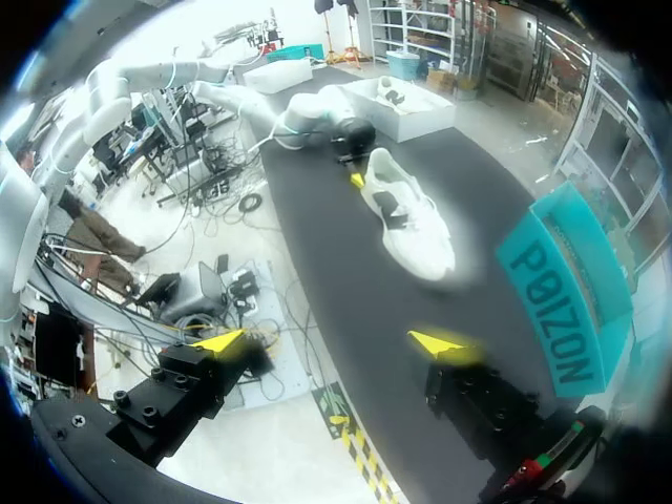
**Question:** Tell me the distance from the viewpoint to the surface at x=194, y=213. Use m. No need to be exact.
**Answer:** About 1.70 meters from the camera.

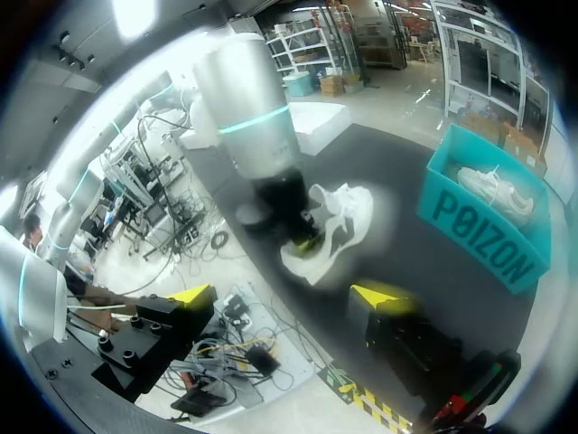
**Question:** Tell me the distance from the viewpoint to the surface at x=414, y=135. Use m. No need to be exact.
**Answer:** About 1.61 meters from the camera.

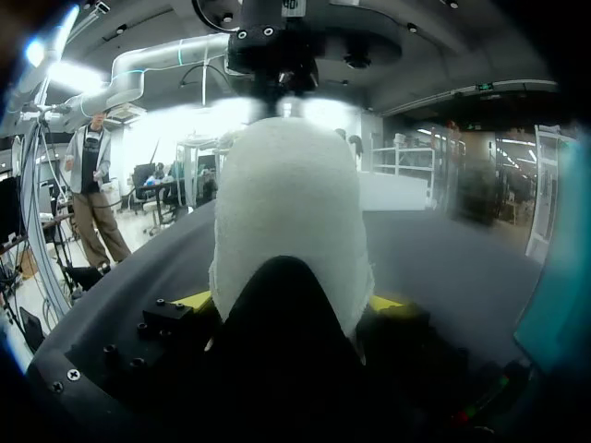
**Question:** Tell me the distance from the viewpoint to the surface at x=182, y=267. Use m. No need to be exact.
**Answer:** About 0.19 meters from the camera.

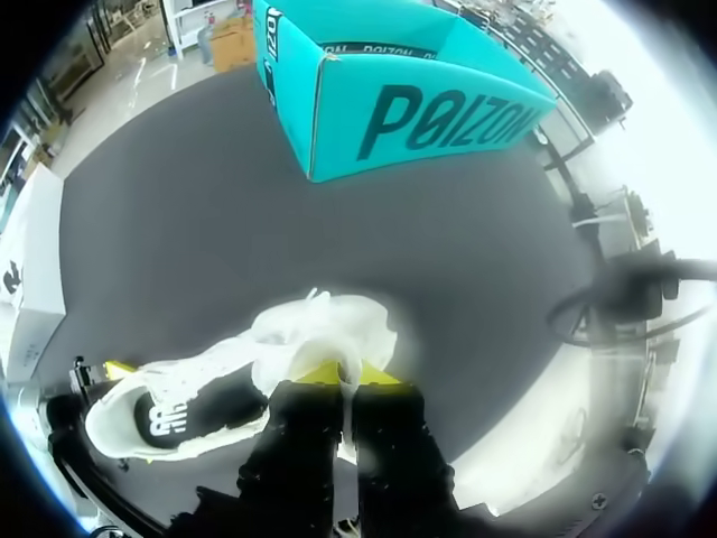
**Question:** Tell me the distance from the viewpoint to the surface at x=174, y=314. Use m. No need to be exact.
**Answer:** About 0.19 meters from the camera.

